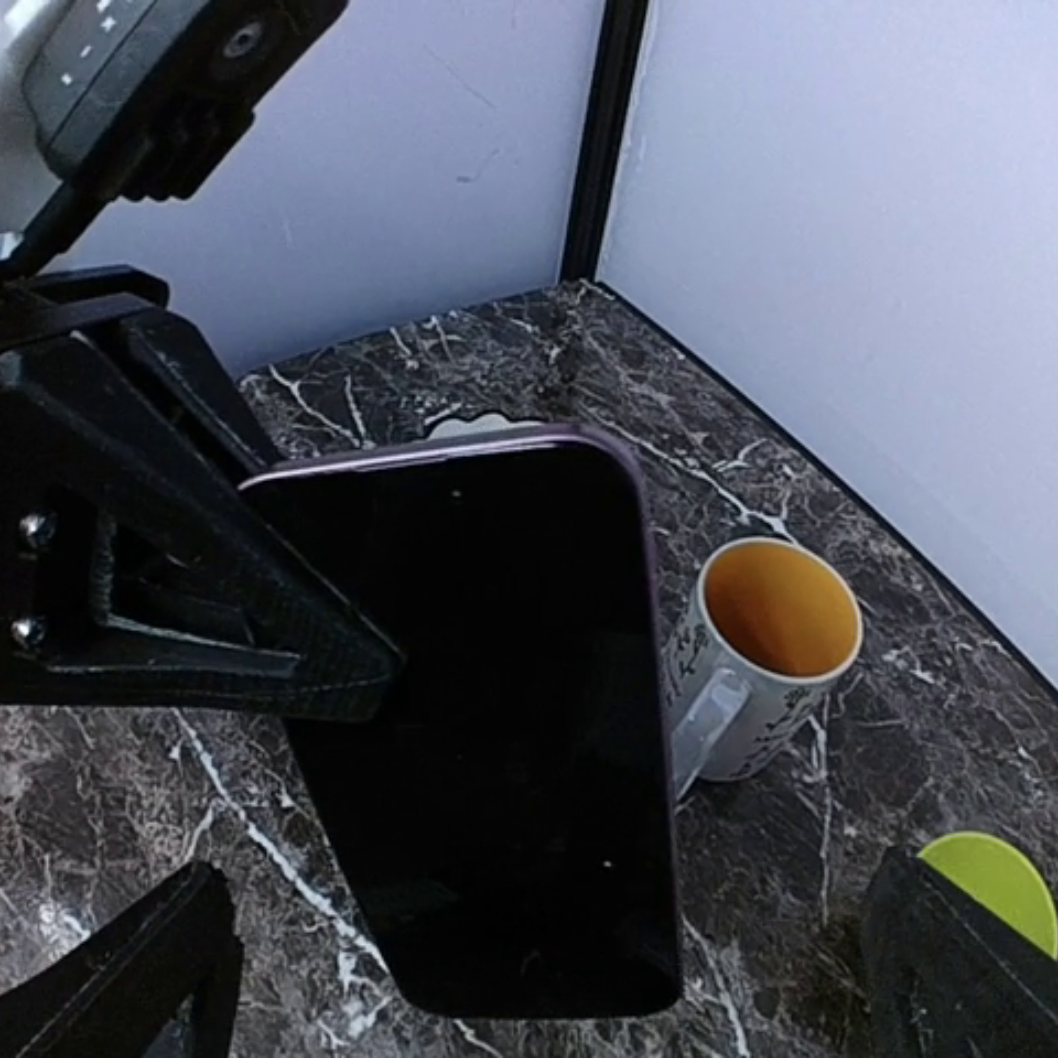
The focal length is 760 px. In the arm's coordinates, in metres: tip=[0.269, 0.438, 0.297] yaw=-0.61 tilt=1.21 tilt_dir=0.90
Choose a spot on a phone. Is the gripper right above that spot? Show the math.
Phone: at (499, 814)
Spot straight below the gripper: (493, 998)
Offset right in the image: about -0.006 m
Offset up in the image: about 0.028 m
Image right, in the arm's axes = (cos(yaw), sin(yaw)) = (cos(-0.61), sin(-0.61)) = (0.820, -0.573)
Image up, in the arm's axes = (-sin(yaw), cos(yaw)) = (0.573, 0.820)
Move = offset right * image right + offset up * image up = -0.006 * (0.820, -0.573) + 0.028 * (0.573, 0.820) = (0.011, 0.026) m
New position = tip + move = (0.269, 0.438) + (0.011, 0.026) = (0.280, 0.464) m
Distance to move = sqrt(0.011^2 + 0.026^2) = 0.028 m
Lined up (within 0.02 m)? 0.028 >= 0.02, so no
